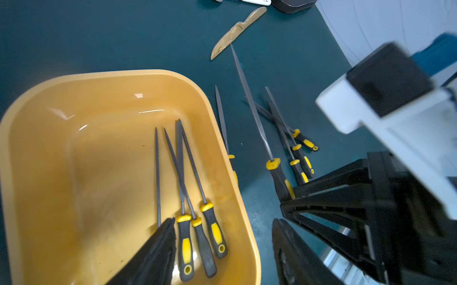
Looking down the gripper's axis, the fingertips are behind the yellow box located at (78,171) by 7.5 centimetres.
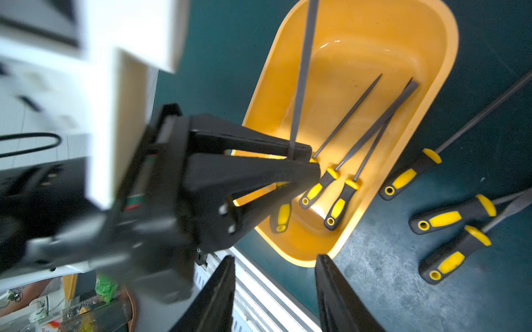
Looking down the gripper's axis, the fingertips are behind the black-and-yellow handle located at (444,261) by 5.6 centimetres.
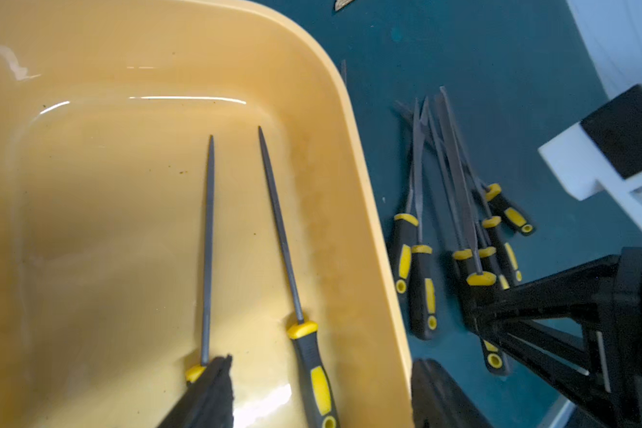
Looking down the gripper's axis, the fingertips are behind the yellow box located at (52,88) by 9.7 centimetres.
